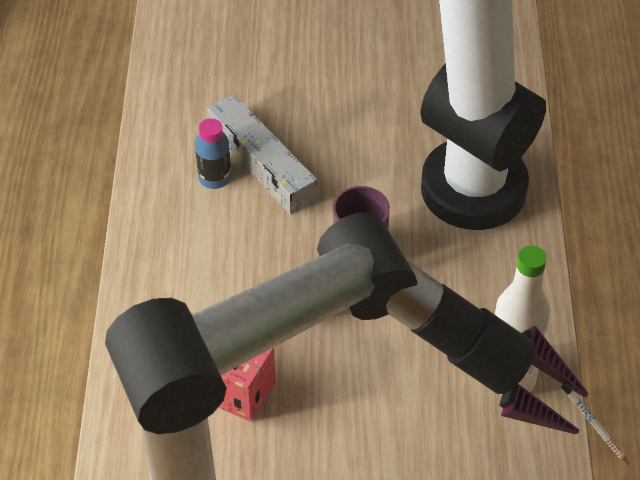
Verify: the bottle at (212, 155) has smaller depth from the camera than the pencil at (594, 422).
No
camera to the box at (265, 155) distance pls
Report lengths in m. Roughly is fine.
Roughly 1.9 m
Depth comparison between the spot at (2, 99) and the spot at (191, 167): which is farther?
The spot at (2, 99)
